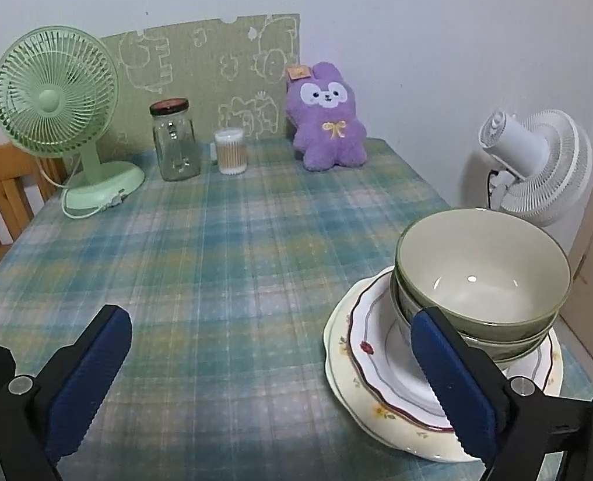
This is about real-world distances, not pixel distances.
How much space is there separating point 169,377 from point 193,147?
431mm

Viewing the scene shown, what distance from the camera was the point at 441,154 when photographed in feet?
2.731

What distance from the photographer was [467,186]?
0.903 meters

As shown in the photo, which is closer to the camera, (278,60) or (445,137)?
(278,60)

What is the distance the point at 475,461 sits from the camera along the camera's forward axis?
0.213m

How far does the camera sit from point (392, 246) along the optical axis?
1.456ft

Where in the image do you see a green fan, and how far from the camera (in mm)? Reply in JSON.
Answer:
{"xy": [58, 108], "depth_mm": 410}

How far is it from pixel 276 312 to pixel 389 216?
0.775 feet

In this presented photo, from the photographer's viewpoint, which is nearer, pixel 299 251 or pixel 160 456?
pixel 160 456

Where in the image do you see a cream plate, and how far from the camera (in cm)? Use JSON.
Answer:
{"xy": [396, 428], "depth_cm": 20.8}

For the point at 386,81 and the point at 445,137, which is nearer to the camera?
the point at 386,81

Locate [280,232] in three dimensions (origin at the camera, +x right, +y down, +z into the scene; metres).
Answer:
(-0.021, -0.011, 0.478)

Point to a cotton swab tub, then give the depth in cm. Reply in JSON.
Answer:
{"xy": [231, 151], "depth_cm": 60.9}

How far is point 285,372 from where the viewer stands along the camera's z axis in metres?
0.299

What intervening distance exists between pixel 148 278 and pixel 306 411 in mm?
247

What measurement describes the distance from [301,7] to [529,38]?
0.613 meters

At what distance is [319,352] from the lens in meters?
0.318

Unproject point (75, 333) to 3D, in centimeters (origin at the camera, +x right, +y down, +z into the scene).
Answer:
(-23.4, 10.6, 32.5)

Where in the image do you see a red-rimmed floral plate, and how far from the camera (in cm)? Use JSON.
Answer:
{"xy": [375, 349], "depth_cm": 26.4}

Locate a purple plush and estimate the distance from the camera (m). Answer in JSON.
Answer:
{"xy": [329, 116], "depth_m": 0.610}

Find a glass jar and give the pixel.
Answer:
(174, 140)

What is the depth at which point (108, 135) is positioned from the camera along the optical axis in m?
0.677

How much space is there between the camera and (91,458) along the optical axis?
0.216 m
